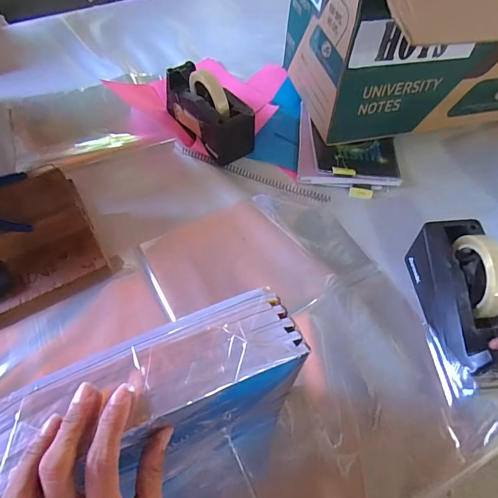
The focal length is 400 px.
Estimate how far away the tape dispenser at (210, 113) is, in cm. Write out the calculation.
Edge pixels: (168, 69), (250, 153)
Actual span ≈ 21.3 cm
Span in pixels = √((250 - 168)² + (153 - 69)²) = 117 px
Depth = focal length · actual span / span in pixels = 400 · 21.3 / 117 = 72.8 cm
